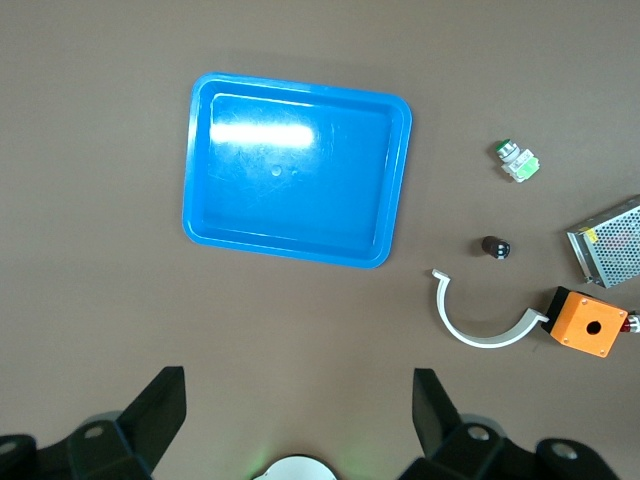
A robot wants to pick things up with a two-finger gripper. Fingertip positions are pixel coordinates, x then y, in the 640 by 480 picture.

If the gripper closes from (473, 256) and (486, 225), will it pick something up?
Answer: No

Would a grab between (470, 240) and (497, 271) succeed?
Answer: No

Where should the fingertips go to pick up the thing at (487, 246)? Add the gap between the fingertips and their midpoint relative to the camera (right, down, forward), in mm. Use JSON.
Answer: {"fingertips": [[486, 260], [501, 232]], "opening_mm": 48, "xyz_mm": [266, 3, 602]}

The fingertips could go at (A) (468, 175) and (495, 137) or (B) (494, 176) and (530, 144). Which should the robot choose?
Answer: B

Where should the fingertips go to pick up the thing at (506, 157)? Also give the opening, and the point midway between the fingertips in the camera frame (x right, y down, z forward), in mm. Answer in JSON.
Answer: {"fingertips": [[496, 173], [526, 146]], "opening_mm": 58, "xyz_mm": [285, -128, 583]}

